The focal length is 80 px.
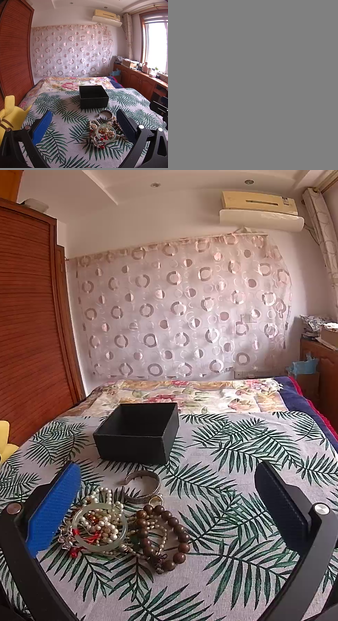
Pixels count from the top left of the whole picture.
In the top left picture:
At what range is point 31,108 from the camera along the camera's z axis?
318 millimetres

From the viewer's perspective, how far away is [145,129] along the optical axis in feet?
0.169

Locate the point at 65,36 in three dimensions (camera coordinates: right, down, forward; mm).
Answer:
(-496, -1259, 1804)

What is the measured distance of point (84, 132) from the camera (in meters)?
0.236

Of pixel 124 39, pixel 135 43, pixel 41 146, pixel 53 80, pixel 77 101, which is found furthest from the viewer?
pixel 124 39

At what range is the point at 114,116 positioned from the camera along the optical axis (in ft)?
0.990

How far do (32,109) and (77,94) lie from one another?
0.892ft

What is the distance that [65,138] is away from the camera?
0.681 ft

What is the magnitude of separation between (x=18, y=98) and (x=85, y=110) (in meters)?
0.941

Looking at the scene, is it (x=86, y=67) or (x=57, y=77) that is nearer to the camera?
(x=57, y=77)

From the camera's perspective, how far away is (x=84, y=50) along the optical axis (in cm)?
203.9

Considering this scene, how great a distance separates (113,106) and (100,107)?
0.071 meters

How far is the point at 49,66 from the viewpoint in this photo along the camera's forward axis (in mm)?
2038

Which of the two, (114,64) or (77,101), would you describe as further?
(114,64)

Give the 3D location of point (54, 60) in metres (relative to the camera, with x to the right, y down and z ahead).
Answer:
(-0.795, -0.656, 2.002)

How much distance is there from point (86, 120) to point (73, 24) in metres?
2.287

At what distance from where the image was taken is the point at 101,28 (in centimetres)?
182.5

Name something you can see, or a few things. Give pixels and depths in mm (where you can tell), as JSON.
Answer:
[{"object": "bed", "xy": [63, 116], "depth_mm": 300}, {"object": "window", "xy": [167, 51]}]
